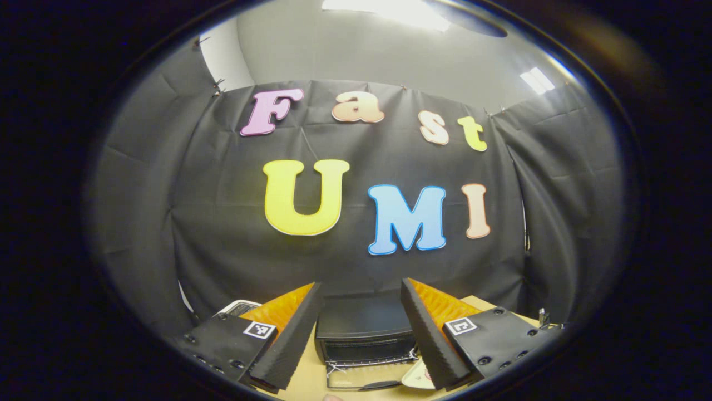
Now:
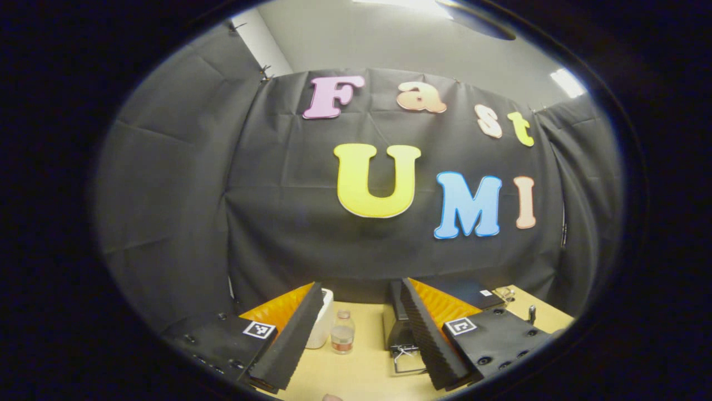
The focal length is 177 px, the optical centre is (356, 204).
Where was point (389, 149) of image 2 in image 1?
[316, 164]
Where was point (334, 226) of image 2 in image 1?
[264, 244]
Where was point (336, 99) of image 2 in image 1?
[272, 114]
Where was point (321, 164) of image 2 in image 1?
[253, 181]
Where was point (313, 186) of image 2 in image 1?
[244, 204]
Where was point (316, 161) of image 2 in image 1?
[249, 179]
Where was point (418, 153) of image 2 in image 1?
[347, 167]
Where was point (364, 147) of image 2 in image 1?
[291, 163]
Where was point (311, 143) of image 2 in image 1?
[245, 160]
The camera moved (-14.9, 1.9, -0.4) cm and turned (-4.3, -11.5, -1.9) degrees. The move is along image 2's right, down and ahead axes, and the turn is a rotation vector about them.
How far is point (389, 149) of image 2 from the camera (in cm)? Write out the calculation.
Same point in image 1: (316, 164)
Lens distortion: too large to triangulate
Estimated depth ≈ 69.6 cm
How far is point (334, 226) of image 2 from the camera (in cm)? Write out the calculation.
Same point in image 1: (264, 244)
Lens distortion: too large to triangulate
Estimated depth ≈ 70.2 cm
